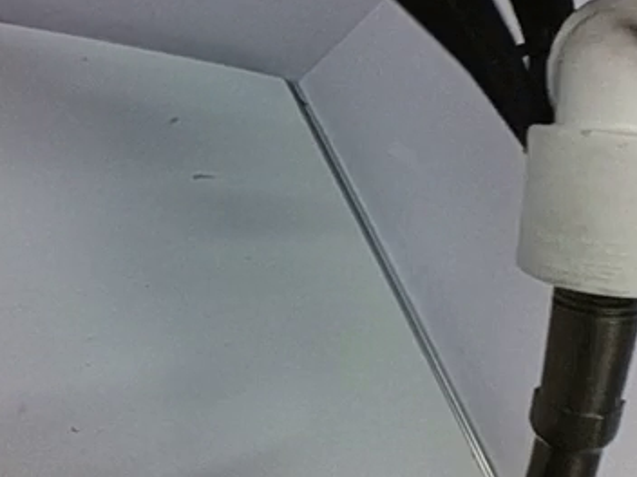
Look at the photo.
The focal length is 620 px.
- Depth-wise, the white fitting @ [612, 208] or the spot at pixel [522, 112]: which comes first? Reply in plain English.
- Comparing how far the white fitting @ [612, 208] and the spot at pixel [522, 112] are from the camera, the nearer is the white fitting @ [612, 208].
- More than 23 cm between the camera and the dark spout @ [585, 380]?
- No
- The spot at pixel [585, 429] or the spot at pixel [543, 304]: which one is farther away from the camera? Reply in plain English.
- Comparing the spot at pixel [543, 304] and the spot at pixel [585, 429], the more distant object is the spot at pixel [543, 304].
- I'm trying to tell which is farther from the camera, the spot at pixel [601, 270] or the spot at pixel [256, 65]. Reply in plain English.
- Of the pair the spot at pixel [601, 270] and the spot at pixel [256, 65], the one farther out is the spot at pixel [256, 65].
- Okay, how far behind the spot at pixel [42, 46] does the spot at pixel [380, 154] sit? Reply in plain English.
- Behind the spot at pixel [42, 46], at a greater camera distance, sits the spot at pixel [380, 154], by 22.2 cm.
